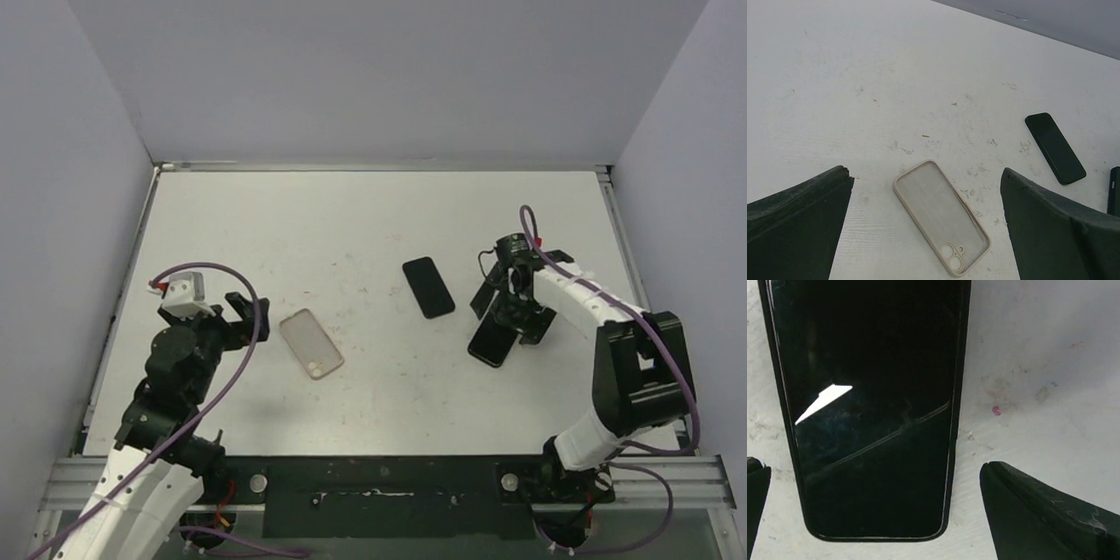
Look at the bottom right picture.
[request] Hey, is the hand aimed at the black phone at 867,383 to within about 40 millimeters? Return JSON.
[reply] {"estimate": true}
[request] Forward gap along the gripper's pointing direction between gripper tips and the black phone at 867,383? In millimeters, please. Return JSON.
[reply] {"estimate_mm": 25}
